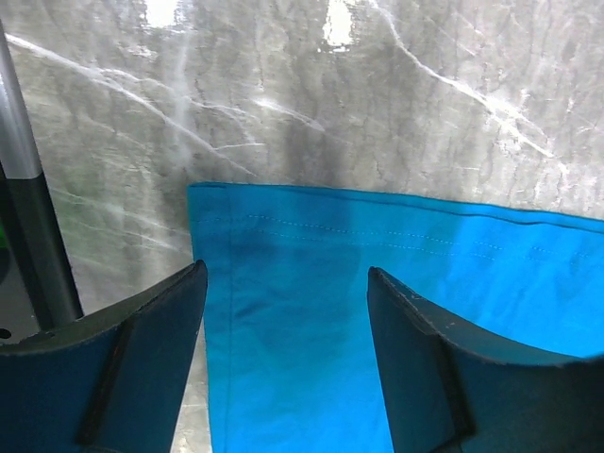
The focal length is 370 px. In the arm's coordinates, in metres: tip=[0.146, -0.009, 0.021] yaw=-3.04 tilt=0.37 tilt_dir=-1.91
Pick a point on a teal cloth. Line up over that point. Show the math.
Teal cloth: pixel (288, 252)
Going straight down, the gripper lands at: (281, 248)
Gap right in the picture ≈ 0.003 m
Gap up in the picture ≈ -0.002 m
Picture right, in the arm's axes = (cos(yaw), sin(yaw)) = (cos(-3.04), sin(-3.04)) = (-0.995, -0.101)
Picture up, in the arm's axes = (-sin(yaw), cos(yaw)) = (0.101, -0.995)
Move = gap right × picture right + gap up × picture up = 0.003 × (-0.995, -0.101) + (-0.002) × (0.101, -0.995) = (-0.003, 0.002) m
New position = tip + move = (0.146, -0.009) + (-0.003, 0.002) = (0.143, -0.007) m
Length of the move = √((-0.003)² + 0.002²) = 0.004 m
Lined up before the move (within 0.02 m)? 0.004 < 0.02, so yes
